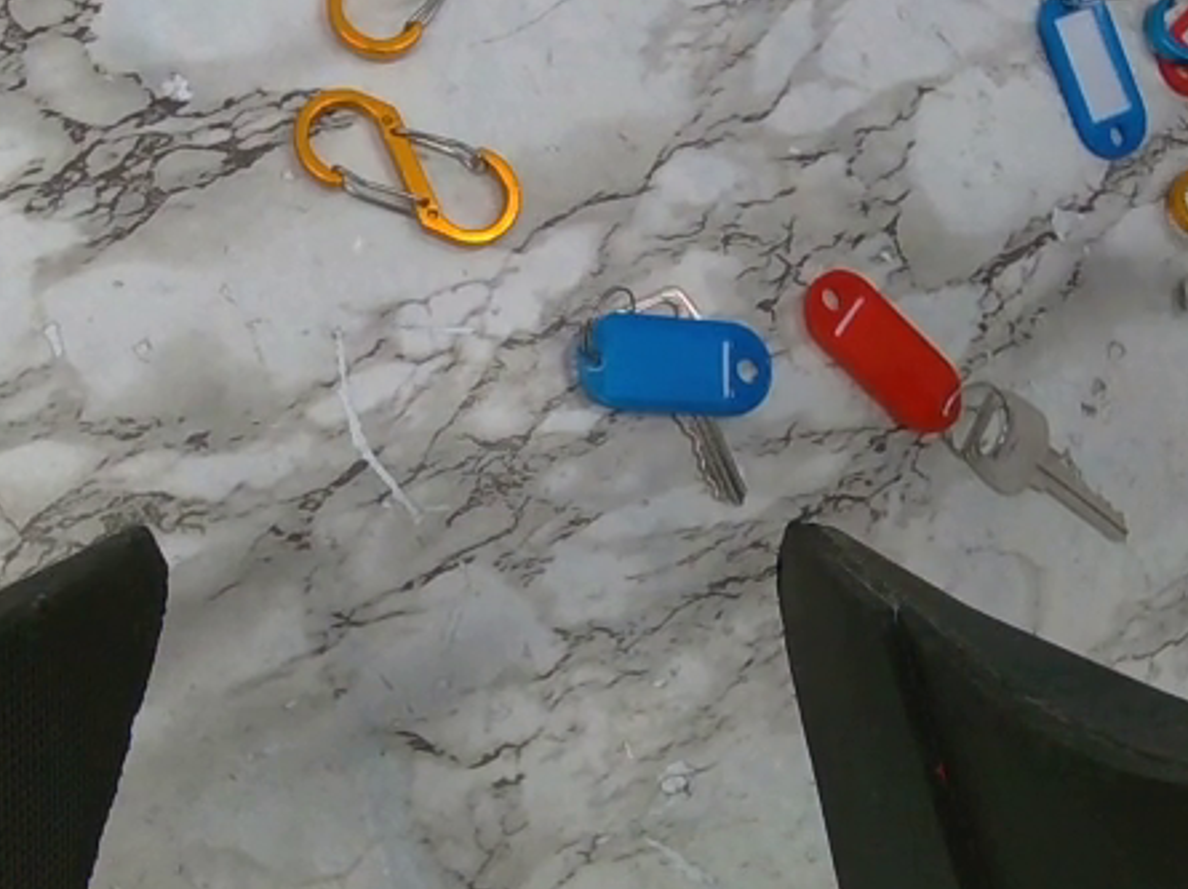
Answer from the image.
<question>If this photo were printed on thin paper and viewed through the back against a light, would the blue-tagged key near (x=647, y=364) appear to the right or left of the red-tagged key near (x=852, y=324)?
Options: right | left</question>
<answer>right</answer>
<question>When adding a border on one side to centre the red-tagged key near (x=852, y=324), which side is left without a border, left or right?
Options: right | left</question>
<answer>left</answer>
